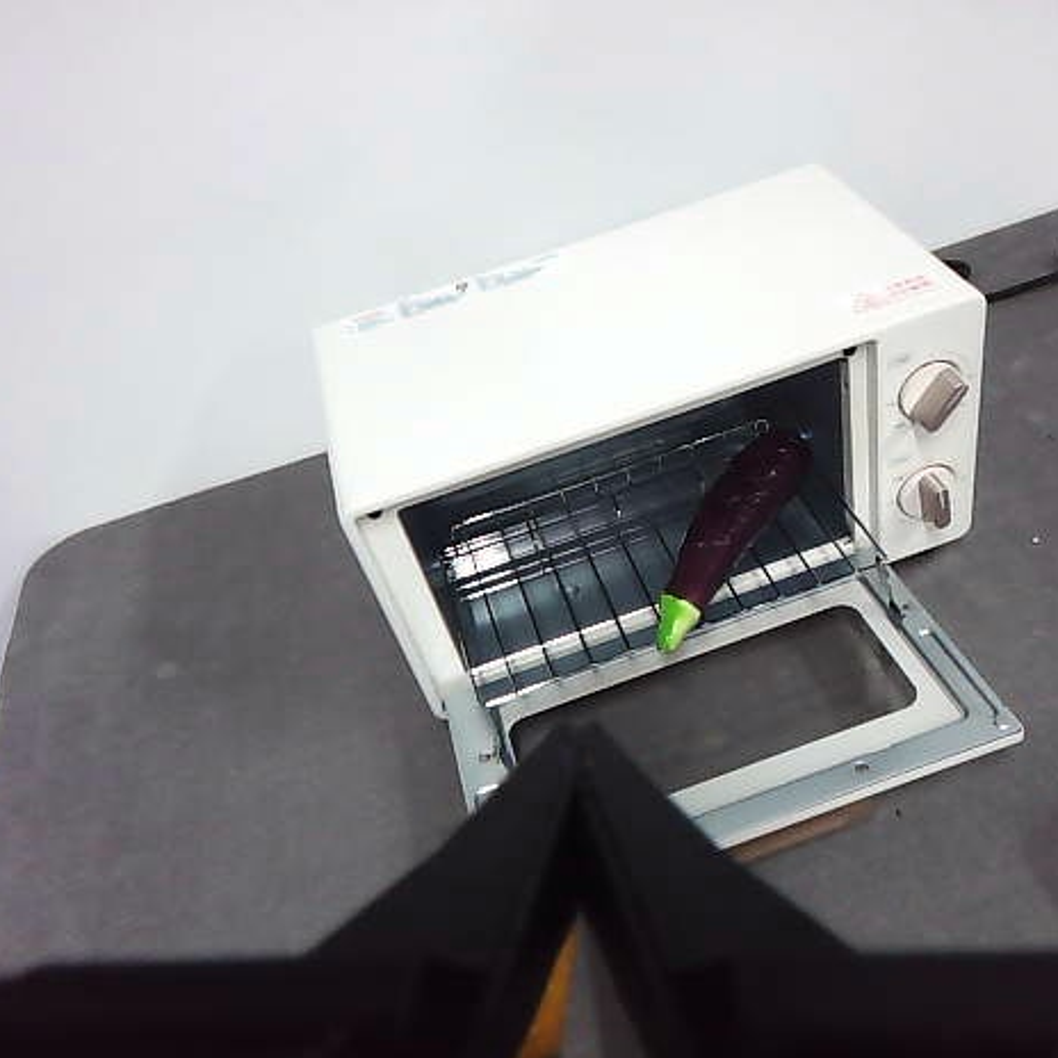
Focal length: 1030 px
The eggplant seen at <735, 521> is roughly 3.6 cm across.
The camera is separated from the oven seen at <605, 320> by 60.4 cm.
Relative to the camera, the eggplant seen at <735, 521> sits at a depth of 60.0 cm.
